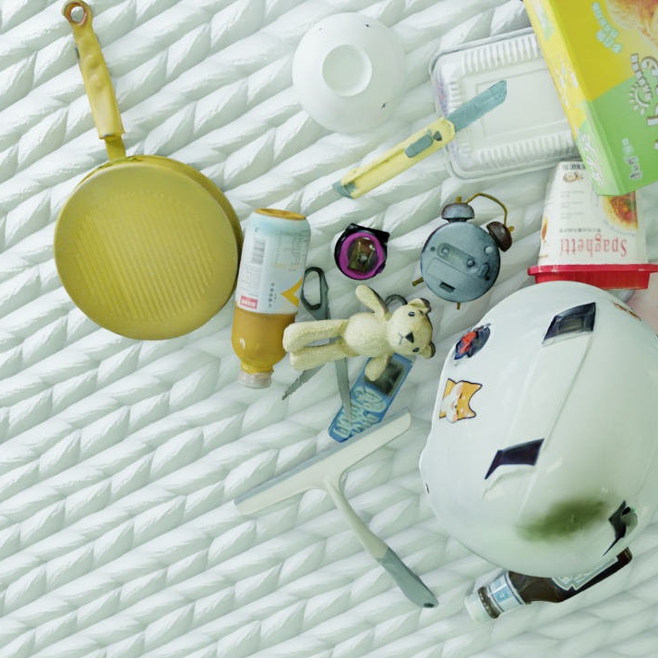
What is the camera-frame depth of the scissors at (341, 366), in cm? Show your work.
Opposite edges: (399, 294), (344, 429)
Real size parallel to the image plane ≈ 15.8 cm
Apparent size = √((399 − 344)² + (429 − 294)²) = 146 px
Focal length ≈ 850 px
Distance = focal length × real size ÷ apparent size = 850 × 15.8 ÷ 146 = 92.0 cm
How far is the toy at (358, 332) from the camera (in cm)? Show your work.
Opposite edges: (289, 362), (430, 305)
Real size parallel to the image plane ≈ 15.7 cm
Apparent size = √((430 − 289)² + (362 − 305)²) = 152 px
Distance = focal length × real size ÷ apparent size = 850 × 15.7 ÷ 152 = 87.8 cm
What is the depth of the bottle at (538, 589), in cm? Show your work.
Opposite edges: (465, 600), (631, 559)
Real size parallel to the image plane ≈ 19.8 cm
Apparent size = √((631 − 465)² + (600 − 559)²) = 171 px
Distance = focal length × real size ÷ apparent size = 850 × 19.8 ÷ 171 = 98.4 cm
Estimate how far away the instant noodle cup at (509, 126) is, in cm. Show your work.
Opposite edges: (483, 39), (516, 174)
Real size parallel to the image plane ≈ 13.7 cm
Apparent size = √((516 − 483)² + (174 − 39)²) = 139 px
Distance = focal length × real size ÷ apparent size = 850 × 13.7 ÷ 139 = 83.8 cm
